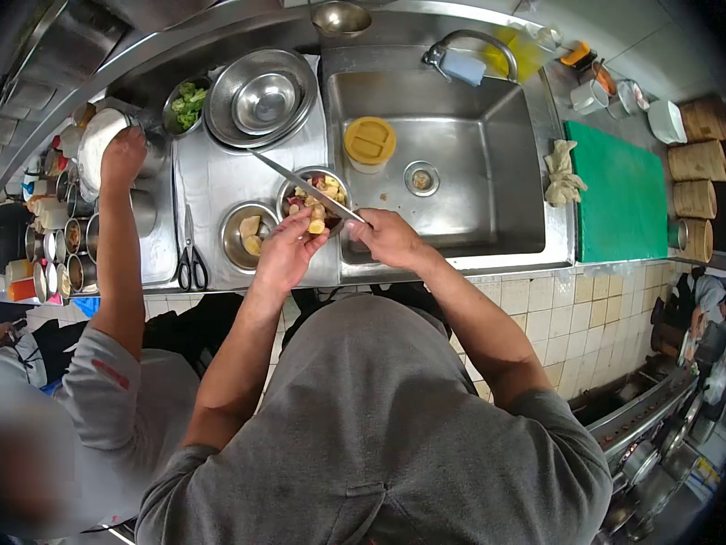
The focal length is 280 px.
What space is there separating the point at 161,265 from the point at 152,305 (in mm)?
1554

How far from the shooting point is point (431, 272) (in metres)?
0.41

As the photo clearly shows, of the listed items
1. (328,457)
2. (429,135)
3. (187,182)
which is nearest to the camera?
(328,457)

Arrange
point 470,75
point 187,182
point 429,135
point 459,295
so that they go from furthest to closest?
point 429,135 → point 187,182 → point 470,75 → point 459,295

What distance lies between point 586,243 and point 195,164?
1.05 m

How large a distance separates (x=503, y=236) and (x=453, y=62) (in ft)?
2.07

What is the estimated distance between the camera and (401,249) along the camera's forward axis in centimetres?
40.9

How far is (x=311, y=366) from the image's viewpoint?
0.30m

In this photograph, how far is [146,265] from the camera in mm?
623

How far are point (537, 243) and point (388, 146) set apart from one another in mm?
698

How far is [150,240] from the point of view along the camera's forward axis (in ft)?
2.01

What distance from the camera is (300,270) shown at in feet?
1.53

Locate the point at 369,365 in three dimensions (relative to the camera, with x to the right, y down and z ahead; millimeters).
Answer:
(7, 98, 286)

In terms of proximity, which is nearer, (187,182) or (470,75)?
(470,75)

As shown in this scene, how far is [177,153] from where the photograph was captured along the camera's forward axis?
0.56 metres

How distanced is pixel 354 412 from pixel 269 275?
10.10 inches

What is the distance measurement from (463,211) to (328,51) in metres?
0.66

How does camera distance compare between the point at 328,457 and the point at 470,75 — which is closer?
the point at 328,457

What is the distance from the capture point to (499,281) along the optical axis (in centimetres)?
153.5

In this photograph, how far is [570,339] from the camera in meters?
1.73

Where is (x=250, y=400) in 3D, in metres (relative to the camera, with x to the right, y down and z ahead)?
(-0.172, 0.199, 0.374)

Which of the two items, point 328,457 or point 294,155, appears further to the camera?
point 294,155

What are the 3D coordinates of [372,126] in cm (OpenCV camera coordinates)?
(3.0, -41.3, 71.5)
